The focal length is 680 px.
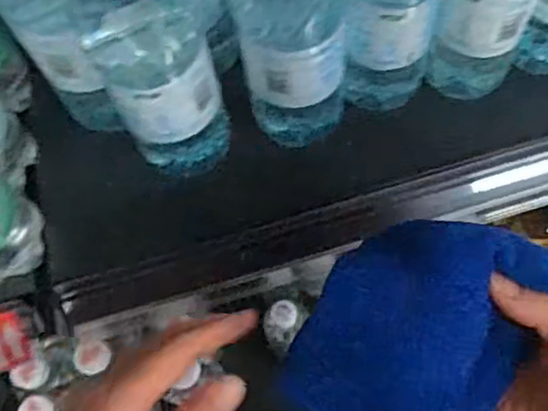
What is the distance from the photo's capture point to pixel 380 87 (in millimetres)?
474

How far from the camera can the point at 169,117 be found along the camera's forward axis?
1.288 feet

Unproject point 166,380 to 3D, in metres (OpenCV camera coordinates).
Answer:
(-0.055, 0.090, 0.368)

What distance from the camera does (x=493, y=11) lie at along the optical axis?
0.383 m

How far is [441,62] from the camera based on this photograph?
0.457 m

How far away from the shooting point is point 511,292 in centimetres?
34.3

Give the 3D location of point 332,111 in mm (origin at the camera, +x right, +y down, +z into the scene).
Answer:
(42, -68, 480)

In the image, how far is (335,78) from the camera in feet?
1.350

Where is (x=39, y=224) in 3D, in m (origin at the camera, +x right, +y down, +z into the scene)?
(-0.154, 0.011, 0.462)

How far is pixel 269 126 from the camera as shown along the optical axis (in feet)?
1.571

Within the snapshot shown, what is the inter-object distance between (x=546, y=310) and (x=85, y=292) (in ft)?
0.965

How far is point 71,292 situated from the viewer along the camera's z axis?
0.468 meters

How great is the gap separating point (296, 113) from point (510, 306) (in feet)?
0.676

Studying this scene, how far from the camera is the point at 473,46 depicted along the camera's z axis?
0.415 m
